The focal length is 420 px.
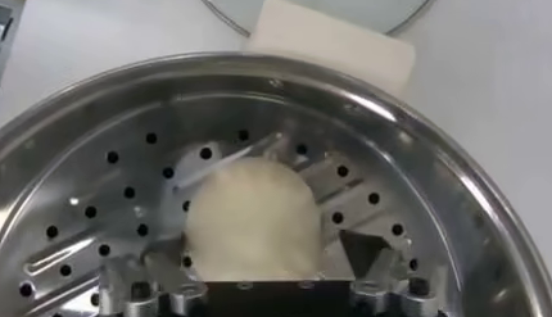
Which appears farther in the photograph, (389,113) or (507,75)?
(507,75)

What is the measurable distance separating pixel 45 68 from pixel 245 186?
0.867 feet

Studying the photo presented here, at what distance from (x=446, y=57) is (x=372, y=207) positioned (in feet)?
0.747

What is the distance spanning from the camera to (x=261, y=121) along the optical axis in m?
0.240

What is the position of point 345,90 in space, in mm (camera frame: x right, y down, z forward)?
(32, -31, 196)

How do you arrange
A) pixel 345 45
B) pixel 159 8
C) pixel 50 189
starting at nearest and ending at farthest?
pixel 345 45
pixel 50 189
pixel 159 8

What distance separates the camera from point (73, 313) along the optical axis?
235 millimetres

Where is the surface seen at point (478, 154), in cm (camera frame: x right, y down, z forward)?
(19.1, -0.4, 41.4)

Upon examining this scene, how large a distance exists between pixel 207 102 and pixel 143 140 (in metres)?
0.043

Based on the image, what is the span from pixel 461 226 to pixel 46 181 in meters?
0.219

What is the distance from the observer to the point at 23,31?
1.253 ft

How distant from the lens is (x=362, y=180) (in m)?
0.252

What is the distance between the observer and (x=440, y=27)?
41.2cm

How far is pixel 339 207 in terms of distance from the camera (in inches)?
9.96

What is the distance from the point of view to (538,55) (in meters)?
0.421

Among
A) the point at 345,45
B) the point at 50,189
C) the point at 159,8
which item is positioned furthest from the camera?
the point at 159,8

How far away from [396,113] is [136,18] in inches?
11.07

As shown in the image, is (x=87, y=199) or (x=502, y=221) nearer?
(x=502, y=221)

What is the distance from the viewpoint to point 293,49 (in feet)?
0.666

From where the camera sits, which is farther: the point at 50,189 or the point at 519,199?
the point at 519,199

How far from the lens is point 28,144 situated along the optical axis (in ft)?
0.633

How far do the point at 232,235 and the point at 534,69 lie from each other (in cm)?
35.1

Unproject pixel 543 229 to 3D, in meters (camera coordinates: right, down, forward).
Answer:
(0.252, 0.066, 0.418)
